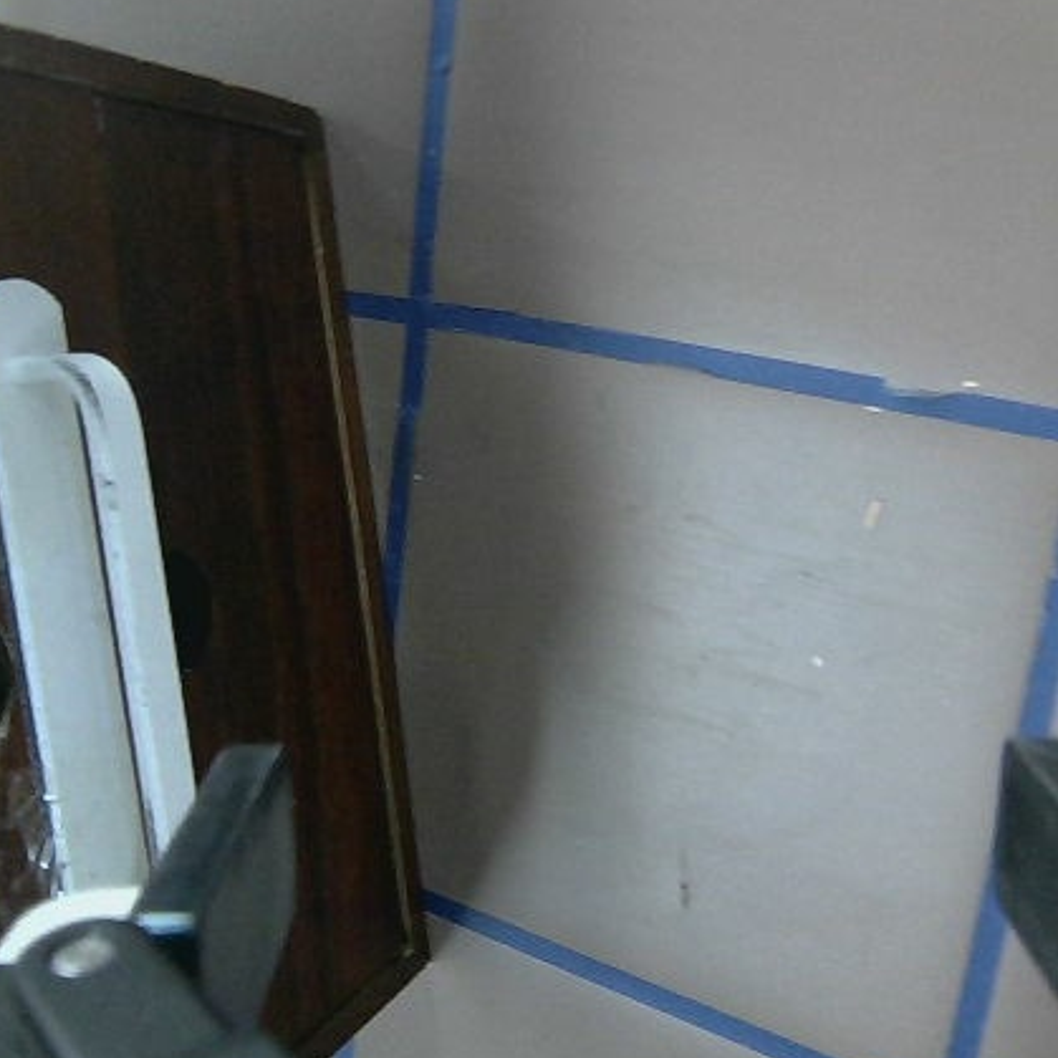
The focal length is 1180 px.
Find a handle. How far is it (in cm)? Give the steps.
Pixel: (77, 534)
Opposite edges: (10, 590), (160, 567)
Size in pixels = √((160 − 10)² + (590 − 567)²) = 152 px
Real size ≈ 3.9 cm
Distance from the camera = focal length × real size ÷ size in pixels = 1180 × 3.9 ÷ 152 = 30.3 cm
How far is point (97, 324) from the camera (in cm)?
34.3
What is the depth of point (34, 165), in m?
0.327
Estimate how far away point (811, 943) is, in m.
0.410
